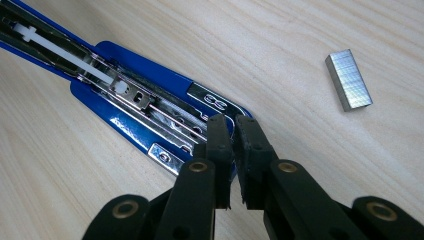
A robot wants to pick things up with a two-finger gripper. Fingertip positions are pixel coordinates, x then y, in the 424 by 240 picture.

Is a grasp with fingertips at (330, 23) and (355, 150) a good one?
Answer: Yes

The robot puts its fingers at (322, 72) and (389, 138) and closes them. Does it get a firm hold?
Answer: No

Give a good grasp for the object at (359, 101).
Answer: [[316, 89], [375, 73]]

